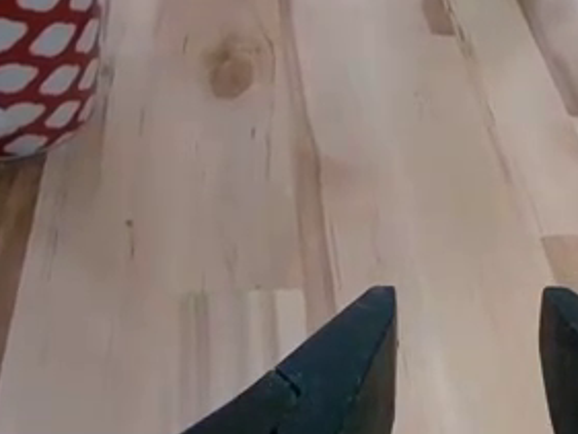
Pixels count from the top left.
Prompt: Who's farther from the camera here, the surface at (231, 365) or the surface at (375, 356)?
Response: The surface at (231, 365).

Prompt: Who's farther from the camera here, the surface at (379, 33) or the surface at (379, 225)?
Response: The surface at (379, 33).

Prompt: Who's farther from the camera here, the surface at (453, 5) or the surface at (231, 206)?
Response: The surface at (453, 5).

